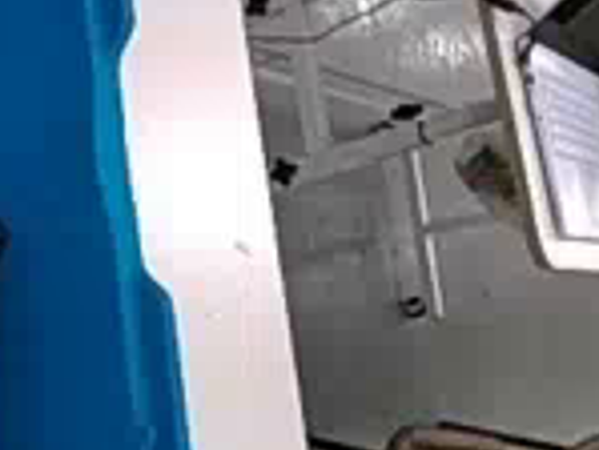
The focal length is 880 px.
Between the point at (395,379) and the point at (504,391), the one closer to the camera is the point at (395,379).
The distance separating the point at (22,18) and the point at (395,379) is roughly 1.96 m.
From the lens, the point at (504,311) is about 2.86 m away.
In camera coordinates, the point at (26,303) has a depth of 0.28 m.
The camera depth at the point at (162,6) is 0.43 m.
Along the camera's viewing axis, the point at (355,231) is 2.15 m out.
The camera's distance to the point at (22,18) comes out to 0.29 m.
